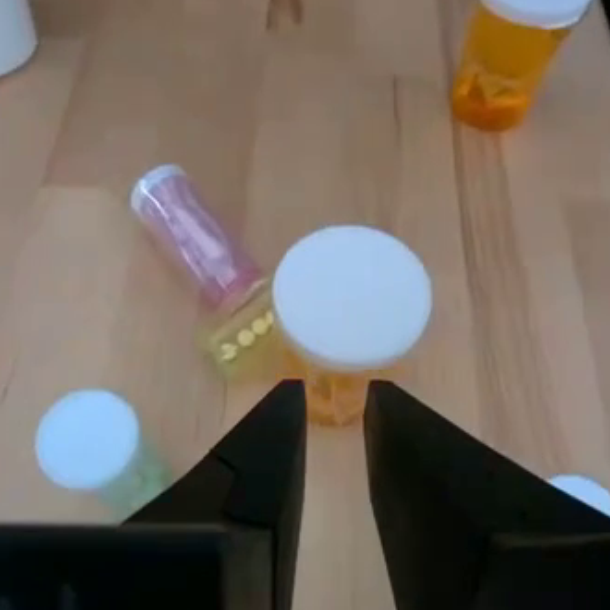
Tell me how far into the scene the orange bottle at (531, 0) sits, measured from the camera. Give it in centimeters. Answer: ~23.4 cm
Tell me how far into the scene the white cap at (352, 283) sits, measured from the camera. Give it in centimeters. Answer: ~17.0 cm
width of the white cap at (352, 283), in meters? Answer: ~0.044 m
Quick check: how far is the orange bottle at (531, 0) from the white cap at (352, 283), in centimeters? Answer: ~15.2 cm
